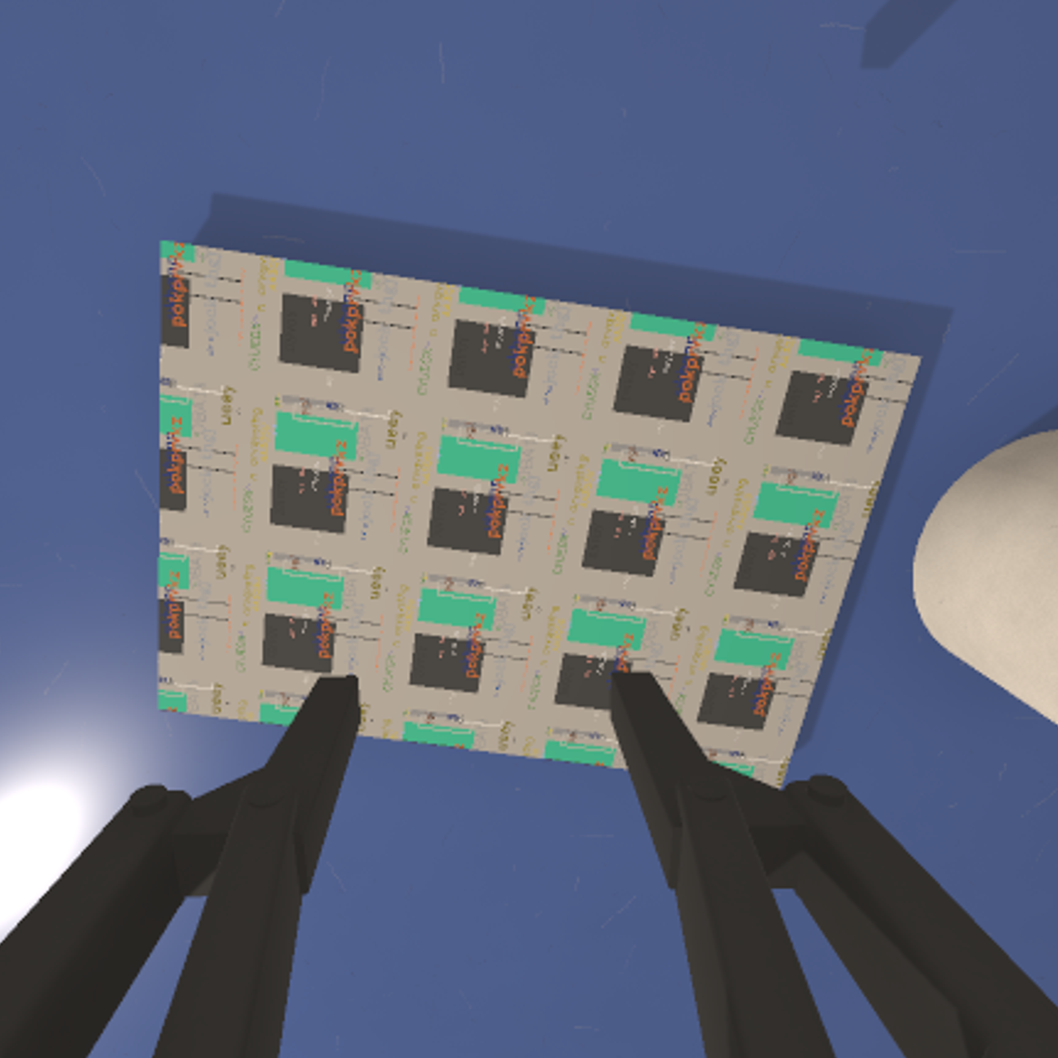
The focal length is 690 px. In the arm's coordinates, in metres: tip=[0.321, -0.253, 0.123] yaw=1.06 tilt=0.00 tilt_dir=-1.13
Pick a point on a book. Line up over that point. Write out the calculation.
Book: pixel (501, 509)
Going straight down, the gripper lands at: (482, 534)
Error right in the image ≈ 0.006 m
Error up in the image ≈ 0.008 m
Image right, in the arm's axes = (cos(yaw), sin(yaw)) = (cos(1.06), sin(1.06)) = (0.489, 0.872)
Image up, in the arm's axes = (-sin(yaw), cos(yaw)) = (-0.872, 0.489)
Move = error right × image right + error up × image up = 0.006 × (0.489, 0.872) + 0.008 × (-0.872, 0.489) = (-0.004, 0.009) m
Goal = tip + move = (0.321, -0.253) + (-0.004, 0.009) = (0.317, -0.244) m
Distance to move = √((-0.004)² + 0.009²) = 0.010 m
Lined up to begin with (within 0.02 m)? 0.010 < 0.02, so yes
